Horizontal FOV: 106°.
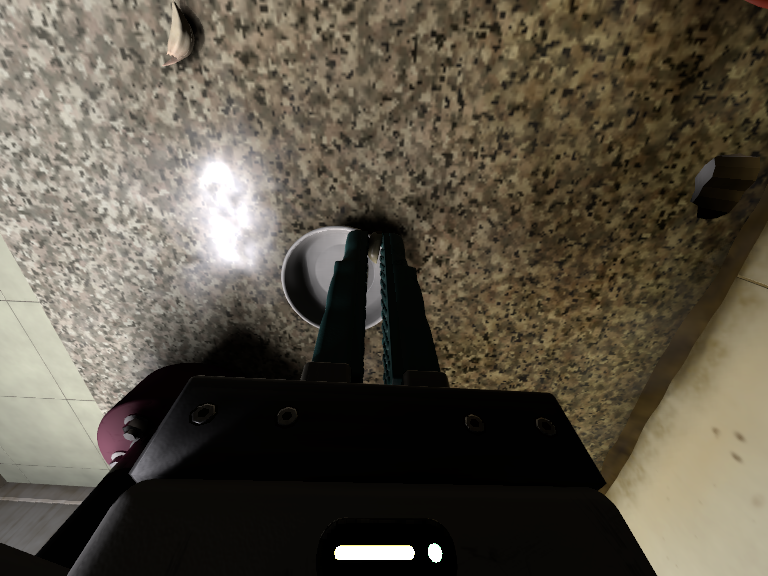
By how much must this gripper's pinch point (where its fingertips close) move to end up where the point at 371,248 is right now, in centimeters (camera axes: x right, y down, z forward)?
(-0.1, 0.3, -0.7)

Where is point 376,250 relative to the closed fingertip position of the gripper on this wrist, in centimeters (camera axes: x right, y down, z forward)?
(0.1, 0.4, -0.7)

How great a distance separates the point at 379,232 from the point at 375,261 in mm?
17

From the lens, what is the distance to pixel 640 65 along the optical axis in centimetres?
17.1

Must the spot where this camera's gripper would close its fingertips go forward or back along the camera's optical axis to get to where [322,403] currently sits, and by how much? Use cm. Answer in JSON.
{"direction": "back", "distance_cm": 10.8}

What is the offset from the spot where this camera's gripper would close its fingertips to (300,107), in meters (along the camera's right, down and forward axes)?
(-0.048, -0.092, 0.020)

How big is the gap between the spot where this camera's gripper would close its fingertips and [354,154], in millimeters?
75

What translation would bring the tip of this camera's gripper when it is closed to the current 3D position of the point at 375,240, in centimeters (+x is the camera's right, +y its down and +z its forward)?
(0.1, -0.1, -0.8)

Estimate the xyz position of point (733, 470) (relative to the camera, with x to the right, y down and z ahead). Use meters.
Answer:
(0.263, 0.137, 0.217)

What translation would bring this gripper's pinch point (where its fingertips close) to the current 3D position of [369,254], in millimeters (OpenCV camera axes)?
(-3, 6, -4)

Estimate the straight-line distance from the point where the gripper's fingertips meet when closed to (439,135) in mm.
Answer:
90

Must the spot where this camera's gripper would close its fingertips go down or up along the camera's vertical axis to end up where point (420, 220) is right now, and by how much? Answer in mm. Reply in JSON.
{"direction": "up", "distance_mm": 26}

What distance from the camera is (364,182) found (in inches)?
8.06

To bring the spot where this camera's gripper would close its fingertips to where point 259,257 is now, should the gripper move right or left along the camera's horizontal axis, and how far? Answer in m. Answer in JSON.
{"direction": "left", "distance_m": 0.095}

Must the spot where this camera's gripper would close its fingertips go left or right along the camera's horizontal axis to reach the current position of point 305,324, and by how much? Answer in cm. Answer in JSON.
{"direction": "left", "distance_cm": 6.5}

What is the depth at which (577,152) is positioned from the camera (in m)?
0.192

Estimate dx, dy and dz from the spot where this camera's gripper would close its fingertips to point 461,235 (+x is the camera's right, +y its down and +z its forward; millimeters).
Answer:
(64, -15, 52)

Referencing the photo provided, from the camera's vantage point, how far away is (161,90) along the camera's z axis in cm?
18.5
